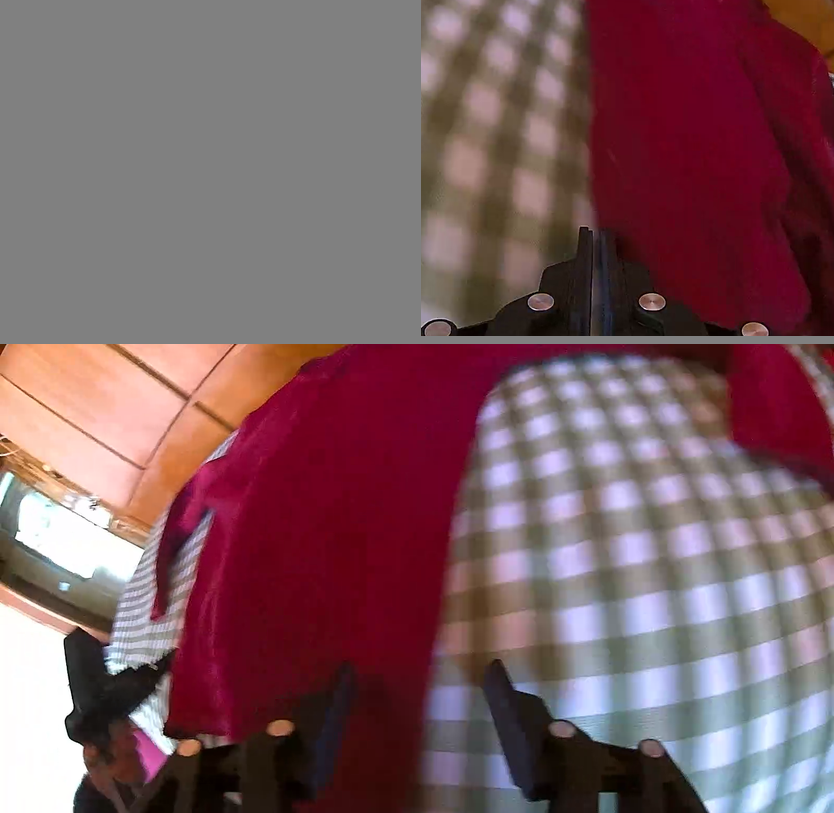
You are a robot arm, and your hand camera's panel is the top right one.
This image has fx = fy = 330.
Input: Which of the spot at x=544, y=306 and the spot at x=453, y=19 is at the greater distance from the camera?
Output: the spot at x=453, y=19
Input: Which of the spot at x=582, y=320 and the spot at x=457, y=47 is at the greater distance from the camera?
Output: the spot at x=457, y=47
Input: What's the range from the camera to the spot at x=423, y=104 (cm)?
Output: 9.1 centimetres
Input: What's the depth of the spot at x=426, y=197 in this frame (cm)?
Output: 8.4 centimetres
Input: The spot at x=643, y=333 is how far from the camera (cm)?
Output: 7.2 centimetres
